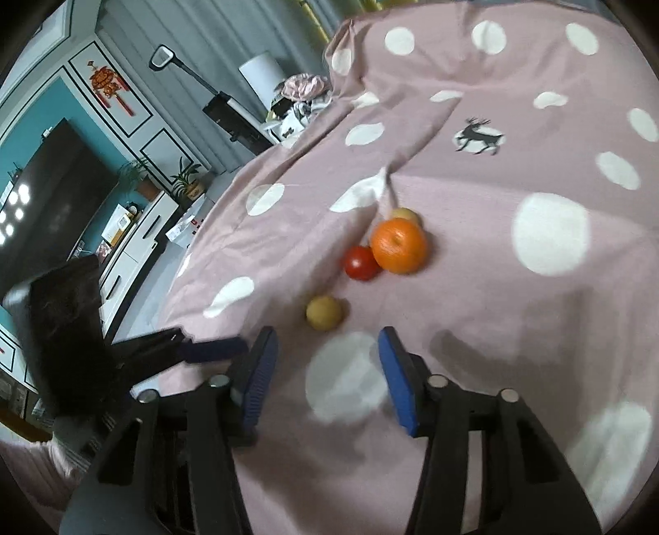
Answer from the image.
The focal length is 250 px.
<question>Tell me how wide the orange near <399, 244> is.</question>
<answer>4.3 centimetres</answer>
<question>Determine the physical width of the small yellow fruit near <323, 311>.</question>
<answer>2.9 centimetres</answer>
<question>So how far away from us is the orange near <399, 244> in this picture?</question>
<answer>17.8 centimetres</answer>
